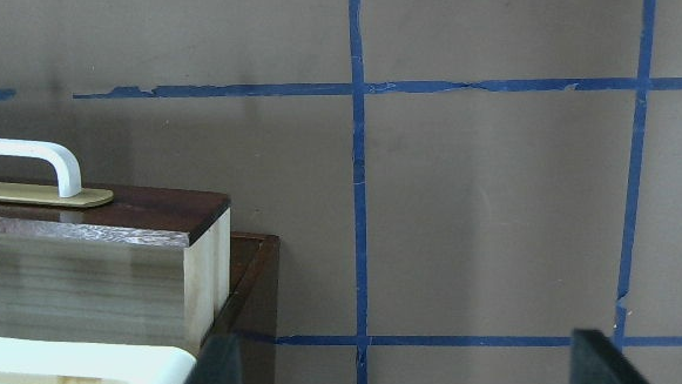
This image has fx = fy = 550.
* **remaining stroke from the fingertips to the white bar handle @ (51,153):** 8 in
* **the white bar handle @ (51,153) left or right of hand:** left
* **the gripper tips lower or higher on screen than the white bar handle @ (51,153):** lower
